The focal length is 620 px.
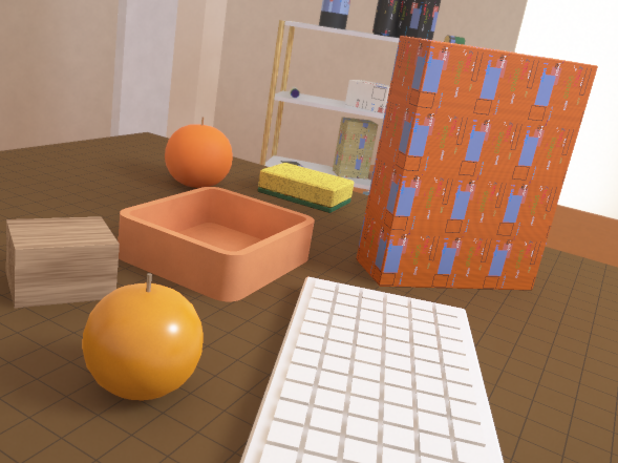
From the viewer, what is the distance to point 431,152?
20.25 inches

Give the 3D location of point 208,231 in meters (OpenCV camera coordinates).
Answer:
(-0.099, 0.000, 0.599)

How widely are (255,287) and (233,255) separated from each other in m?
0.047

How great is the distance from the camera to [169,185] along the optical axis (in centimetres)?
73.2

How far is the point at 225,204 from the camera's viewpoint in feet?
2.011

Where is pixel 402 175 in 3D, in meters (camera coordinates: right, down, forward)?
(0.077, -0.046, 0.515)

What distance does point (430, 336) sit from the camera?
43.8 cm

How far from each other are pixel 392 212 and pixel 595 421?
215mm

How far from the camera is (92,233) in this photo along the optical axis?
0.444m

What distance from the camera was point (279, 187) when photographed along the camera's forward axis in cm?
74.8

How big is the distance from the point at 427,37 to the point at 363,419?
1473mm

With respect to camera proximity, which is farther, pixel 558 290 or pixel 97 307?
pixel 558 290

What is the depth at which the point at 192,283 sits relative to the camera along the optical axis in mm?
480

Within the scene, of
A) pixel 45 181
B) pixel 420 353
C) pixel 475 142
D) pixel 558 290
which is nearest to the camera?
pixel 420 353

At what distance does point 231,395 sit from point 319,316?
9.9cm

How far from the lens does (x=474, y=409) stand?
1.187 feet

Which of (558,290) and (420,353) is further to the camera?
(558,290)
